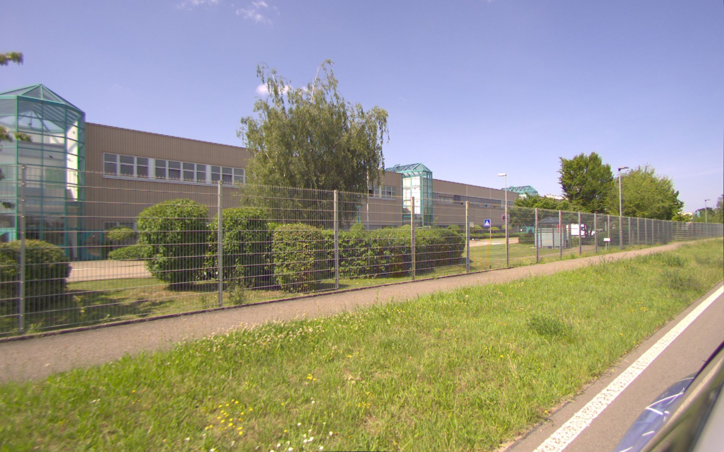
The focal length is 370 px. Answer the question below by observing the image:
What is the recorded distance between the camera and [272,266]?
911cm

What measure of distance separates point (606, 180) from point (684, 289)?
4092 cm

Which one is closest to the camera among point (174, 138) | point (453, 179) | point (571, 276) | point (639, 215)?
point (571, 276)

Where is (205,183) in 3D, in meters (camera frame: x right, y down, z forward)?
(-14.45, -3.54, 35.71)

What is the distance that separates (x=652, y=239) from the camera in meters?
28.5

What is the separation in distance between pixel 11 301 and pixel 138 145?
29188 mm

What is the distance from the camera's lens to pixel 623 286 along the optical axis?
8.30m

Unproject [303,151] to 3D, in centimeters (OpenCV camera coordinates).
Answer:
(-257, -325, 1807)

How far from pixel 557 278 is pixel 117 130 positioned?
3382cm

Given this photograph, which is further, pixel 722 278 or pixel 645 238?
pixel 645 238

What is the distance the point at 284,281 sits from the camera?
896cm

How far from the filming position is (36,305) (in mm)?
6747

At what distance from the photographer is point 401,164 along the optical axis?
60161mm

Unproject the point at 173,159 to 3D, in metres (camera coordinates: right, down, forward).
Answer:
(-16.55, -5.43, 33.78)

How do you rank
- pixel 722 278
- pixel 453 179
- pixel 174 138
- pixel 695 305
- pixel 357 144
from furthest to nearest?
1. pixel 453 179
2. pixel 174 138
3. pixel 357 144
4. pixel 722 278
5. pixel 695 305

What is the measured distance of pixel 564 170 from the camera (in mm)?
44297

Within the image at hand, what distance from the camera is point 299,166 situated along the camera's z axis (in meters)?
17.9

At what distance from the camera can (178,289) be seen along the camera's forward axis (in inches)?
328

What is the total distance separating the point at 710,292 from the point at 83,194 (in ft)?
112

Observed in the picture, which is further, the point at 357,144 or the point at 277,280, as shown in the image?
the point at 357,144

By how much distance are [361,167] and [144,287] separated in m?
14.1

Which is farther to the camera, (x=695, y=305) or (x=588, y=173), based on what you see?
(x=588, y=173)

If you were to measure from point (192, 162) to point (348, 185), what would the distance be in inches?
840
